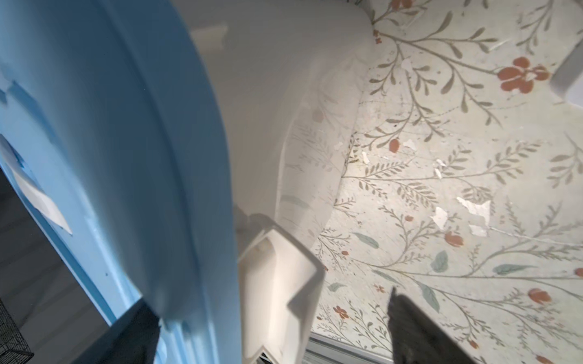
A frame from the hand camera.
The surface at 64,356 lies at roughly 58.7 cm from the camera.
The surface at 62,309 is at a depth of 59.0 cm.
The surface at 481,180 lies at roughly 18.7 cm from the camera.
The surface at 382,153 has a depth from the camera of 21.8 cm.
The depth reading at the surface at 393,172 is 22.0 cm.
